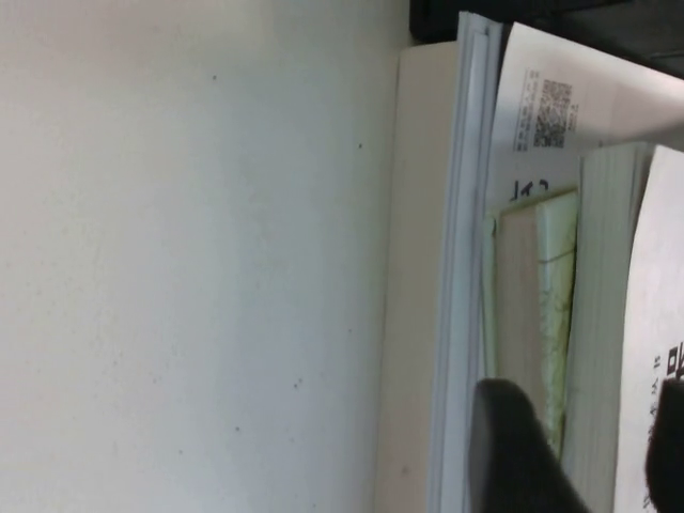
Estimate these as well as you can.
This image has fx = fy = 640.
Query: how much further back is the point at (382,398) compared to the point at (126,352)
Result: 0.065 m
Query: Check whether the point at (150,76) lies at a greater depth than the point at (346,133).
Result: Nope
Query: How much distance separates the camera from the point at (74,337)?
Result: 0.174 m
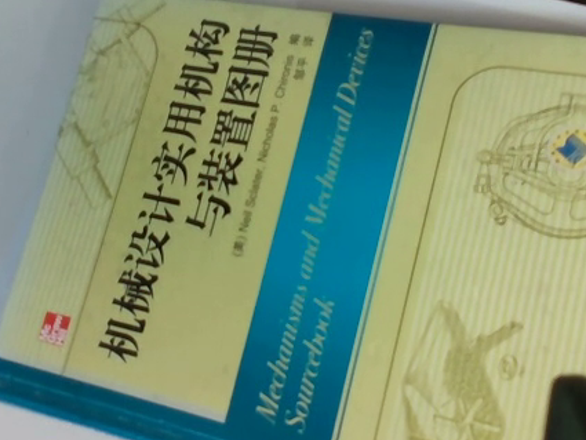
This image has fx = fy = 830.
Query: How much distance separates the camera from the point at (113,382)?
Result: 0.339 m
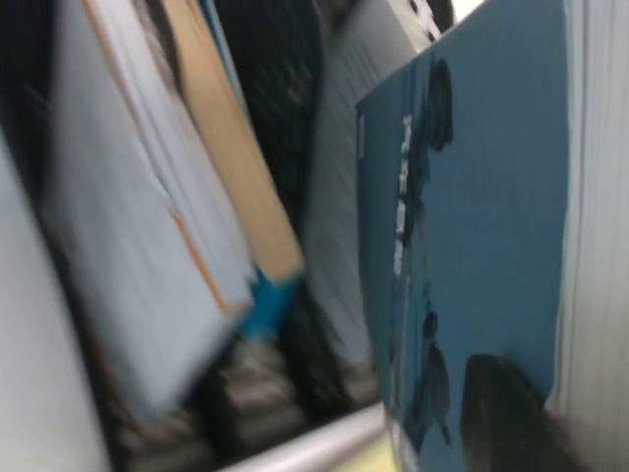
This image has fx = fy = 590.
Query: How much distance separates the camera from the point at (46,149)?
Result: 0.408 m
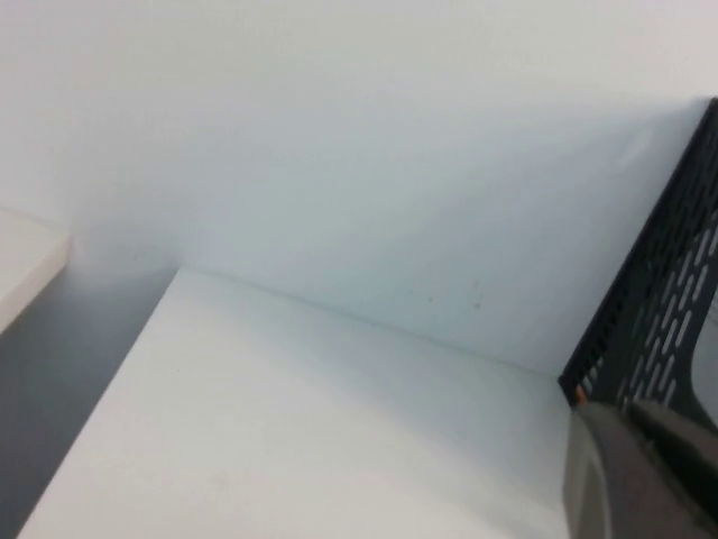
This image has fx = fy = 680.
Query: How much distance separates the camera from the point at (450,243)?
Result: 0.590 m
